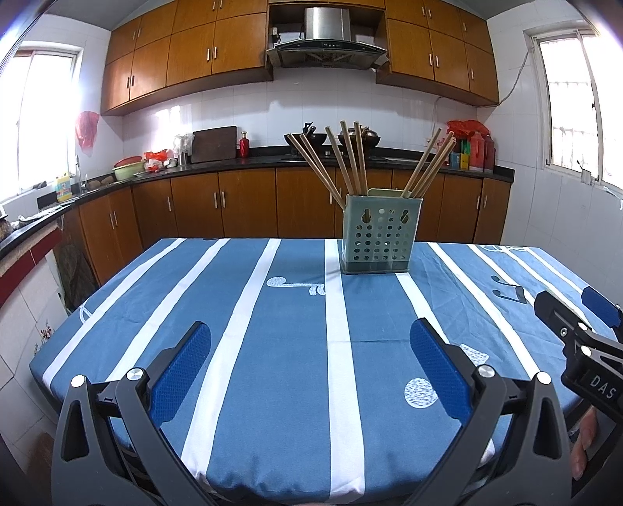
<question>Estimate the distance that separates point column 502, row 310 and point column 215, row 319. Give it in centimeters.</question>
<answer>45.8 centimeters.</answer>
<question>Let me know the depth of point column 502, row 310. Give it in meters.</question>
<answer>0.302 meters.</answer>
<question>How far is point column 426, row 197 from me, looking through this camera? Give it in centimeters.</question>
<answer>152.5 centimeters.</answer>
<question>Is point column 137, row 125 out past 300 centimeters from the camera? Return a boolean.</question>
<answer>False</answer>
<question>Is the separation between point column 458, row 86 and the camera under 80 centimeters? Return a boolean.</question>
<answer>False</answer>
